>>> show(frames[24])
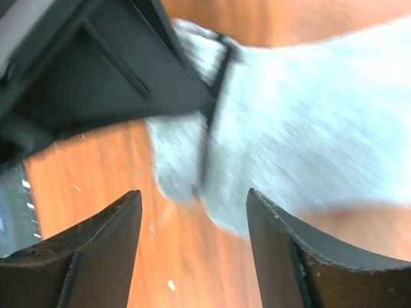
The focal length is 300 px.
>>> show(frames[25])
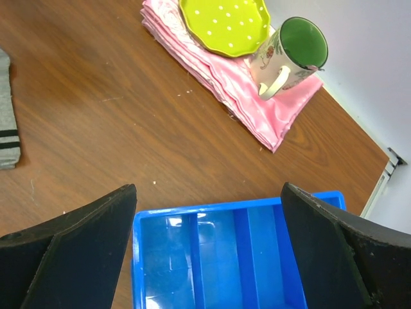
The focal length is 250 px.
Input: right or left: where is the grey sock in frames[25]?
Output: left
